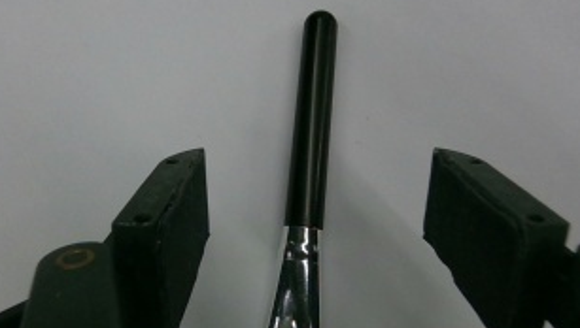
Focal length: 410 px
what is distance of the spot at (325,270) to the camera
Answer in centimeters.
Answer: Approximately 12.8 centimeters.
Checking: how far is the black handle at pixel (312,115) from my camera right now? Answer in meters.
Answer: Approximately 0.131 meters.
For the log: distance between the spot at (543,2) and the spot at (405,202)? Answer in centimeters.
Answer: Approximately 9.8 centimeters.
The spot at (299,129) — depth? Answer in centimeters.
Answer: Approximately 13.1 centimeters.
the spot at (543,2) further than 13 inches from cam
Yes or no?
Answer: No.
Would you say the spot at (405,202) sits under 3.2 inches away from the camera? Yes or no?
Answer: No.
